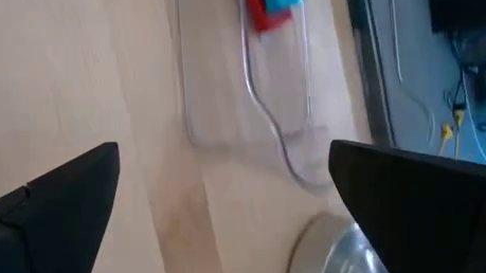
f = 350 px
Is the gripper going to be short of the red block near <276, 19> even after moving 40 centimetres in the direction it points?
no

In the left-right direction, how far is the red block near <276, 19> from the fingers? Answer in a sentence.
Compared with the fingertips, the red block near <276, 19> sits off to the side by 5.8 centimetres right.

